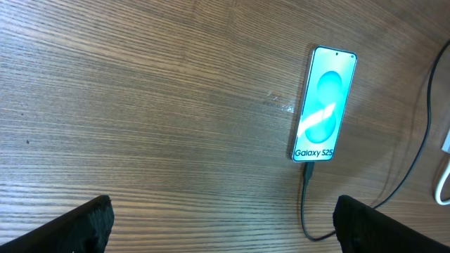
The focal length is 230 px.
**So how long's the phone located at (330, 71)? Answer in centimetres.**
14.4 cm

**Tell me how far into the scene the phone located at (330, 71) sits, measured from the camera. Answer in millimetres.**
277 mm

